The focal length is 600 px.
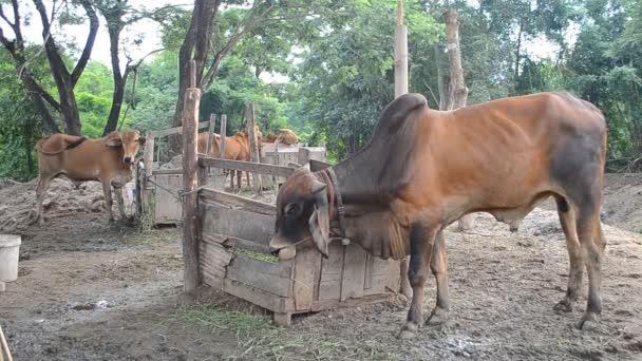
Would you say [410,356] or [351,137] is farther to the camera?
[351,137]

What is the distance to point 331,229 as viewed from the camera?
4328 millimetres

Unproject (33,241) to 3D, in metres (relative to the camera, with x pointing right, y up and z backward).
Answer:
(-4.00, -0.84, -8.40)

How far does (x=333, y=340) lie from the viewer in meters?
4.12

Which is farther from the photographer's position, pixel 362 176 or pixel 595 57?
pixel 595 57

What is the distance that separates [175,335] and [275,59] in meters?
12.1

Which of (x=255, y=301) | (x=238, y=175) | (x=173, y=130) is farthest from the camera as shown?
(x=238, y=175)

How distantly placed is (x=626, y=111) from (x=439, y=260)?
13905mm

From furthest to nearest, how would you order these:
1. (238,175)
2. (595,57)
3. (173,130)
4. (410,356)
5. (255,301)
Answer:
(595,57) > (238,175) > (173,130) > (255,301) > (410,356)

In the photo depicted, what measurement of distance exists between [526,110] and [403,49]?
4.99 ft

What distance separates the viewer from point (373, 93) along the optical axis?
19344mm

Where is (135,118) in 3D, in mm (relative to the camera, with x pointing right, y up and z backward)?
(-6267, 2089, -20453)

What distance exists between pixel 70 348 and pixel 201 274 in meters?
1.33

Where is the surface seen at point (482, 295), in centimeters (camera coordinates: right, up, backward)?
(137, -98, -515)

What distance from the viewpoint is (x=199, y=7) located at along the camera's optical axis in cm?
1166

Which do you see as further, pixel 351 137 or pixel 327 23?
pixel 351 137

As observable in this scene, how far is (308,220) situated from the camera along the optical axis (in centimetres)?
416

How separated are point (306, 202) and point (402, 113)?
937mm

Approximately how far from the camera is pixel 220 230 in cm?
495

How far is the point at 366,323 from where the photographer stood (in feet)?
14.7

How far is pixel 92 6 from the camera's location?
1274 cm

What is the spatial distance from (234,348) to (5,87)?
15153 mm

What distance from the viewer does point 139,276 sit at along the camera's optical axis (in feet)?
20.4
